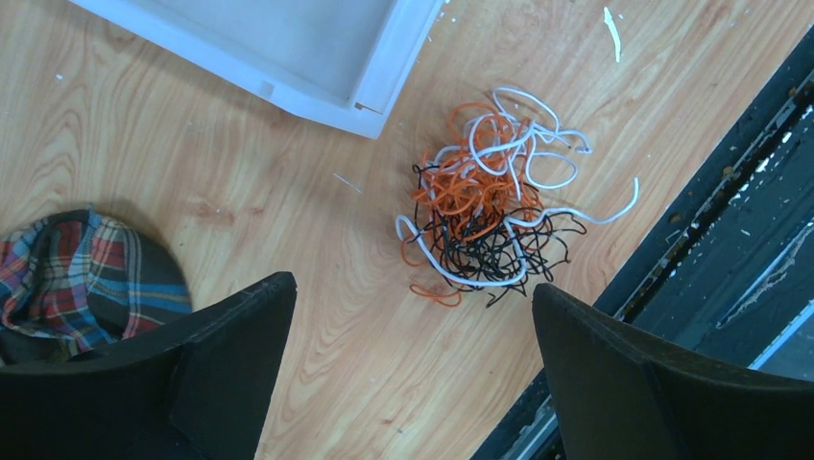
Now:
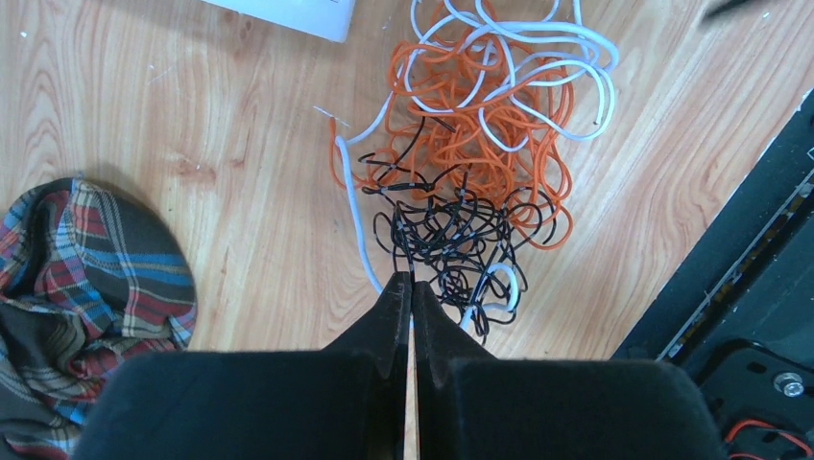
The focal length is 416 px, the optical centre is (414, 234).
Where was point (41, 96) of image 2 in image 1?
[64, 132]
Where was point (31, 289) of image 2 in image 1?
[25, 314]
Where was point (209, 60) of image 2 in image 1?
[247, 126]
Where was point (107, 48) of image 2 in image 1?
[147, 101]
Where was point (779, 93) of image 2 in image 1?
[653, 204]
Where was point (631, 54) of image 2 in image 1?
[569, 167]
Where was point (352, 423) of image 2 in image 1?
on the gripper
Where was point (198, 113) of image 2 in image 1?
[227, 166]
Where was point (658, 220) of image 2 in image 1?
[576, 279]
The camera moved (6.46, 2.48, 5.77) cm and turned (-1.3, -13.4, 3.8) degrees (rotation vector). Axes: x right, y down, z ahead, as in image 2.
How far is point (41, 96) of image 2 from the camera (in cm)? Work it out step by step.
Same point in image 1: (64, 132)
Lens distortion: small
Without the rotation = (64, 132) rotated by (1.3, 13.4, -3.8) degrees = (199, 155)
Parallax in x = 199 - 41 = 158 px
Pixels from centre = 199 - 414 = -215 px
Depth = (focal length × move right - pixels from centre × move ahead) / parallax = (416 × 6.46 - (-215) × 5.77) / 158 = (2687.36 - (-1240.55)) / 158 = 3927.91 / 158 = 24.9 cm
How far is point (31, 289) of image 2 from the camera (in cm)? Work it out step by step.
Same point in image 1: (25, 314)
Lens distortion: small
Without the rotation = (25, 314) rotated by (1.3, 13.4, -3.8) degrees = (183, 311)
Parallax in x = 183 - 31 = 152 px
Pixels from centre = 183 - 414 = -231 px
Depth = (focal length × move right - pixels from centre × move ahead) / parallax = (416 × 6.46 - (-231) × 5.77) / 152 = (2687.36 - (-1332.87)) / 152 = 4020.23 / 152 = 26.4 cm
